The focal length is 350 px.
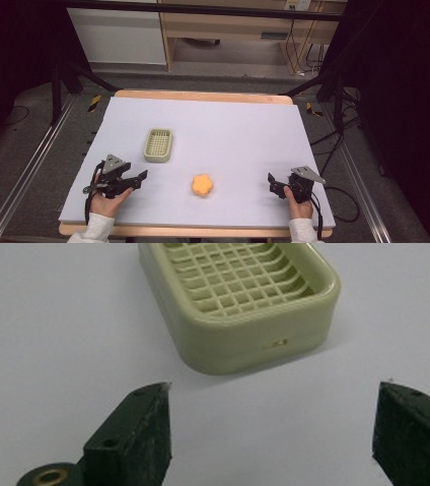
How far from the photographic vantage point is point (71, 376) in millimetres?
175

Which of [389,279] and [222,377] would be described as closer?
[222,377]

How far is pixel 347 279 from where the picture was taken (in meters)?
0.228

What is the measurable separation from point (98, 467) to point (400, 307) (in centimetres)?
20.6

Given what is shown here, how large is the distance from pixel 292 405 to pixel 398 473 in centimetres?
8.3

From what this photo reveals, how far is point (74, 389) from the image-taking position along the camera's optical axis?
0.171 m

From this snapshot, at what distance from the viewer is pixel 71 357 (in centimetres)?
18.3

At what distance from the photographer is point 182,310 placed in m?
0.161

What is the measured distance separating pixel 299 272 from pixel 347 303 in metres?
0.041

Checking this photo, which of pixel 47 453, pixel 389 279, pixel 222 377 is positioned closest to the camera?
pixel 47 453

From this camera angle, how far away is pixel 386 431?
91 mm

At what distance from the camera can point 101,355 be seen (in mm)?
184

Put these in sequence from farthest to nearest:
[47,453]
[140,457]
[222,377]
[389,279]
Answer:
[389,279] > [222,377] > [47,453] > [140,457]

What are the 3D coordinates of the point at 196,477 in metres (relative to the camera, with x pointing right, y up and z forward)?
(-0.008, -0.047, 0.143)

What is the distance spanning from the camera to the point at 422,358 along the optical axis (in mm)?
186

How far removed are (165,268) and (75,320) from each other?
0.202 ft

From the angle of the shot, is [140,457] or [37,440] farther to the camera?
[37,440]

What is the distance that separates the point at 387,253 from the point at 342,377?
12.6 cm

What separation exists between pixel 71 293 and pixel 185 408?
0.107 metres

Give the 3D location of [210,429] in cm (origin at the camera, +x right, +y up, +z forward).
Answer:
(-0.2, -3.0, 15.7)

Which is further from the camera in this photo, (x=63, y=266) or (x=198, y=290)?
(x=63, y=266)

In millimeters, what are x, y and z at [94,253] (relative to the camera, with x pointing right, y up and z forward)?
(-79, 73, 239)

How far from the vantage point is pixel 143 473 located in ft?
0.254
